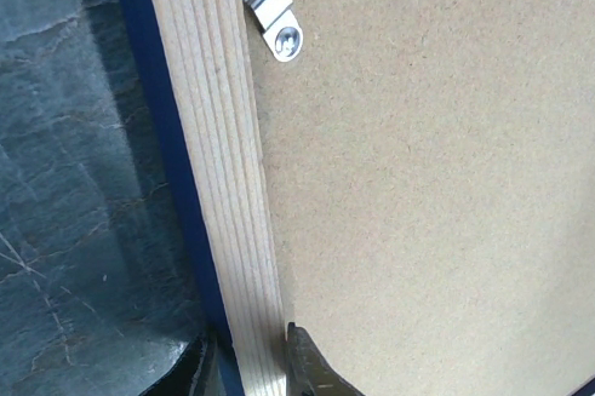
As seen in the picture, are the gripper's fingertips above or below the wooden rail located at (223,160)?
below
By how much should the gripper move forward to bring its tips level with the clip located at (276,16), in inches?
around 0.7 in
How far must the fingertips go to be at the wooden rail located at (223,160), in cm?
around 6.0 cm
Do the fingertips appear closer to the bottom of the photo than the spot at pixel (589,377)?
no
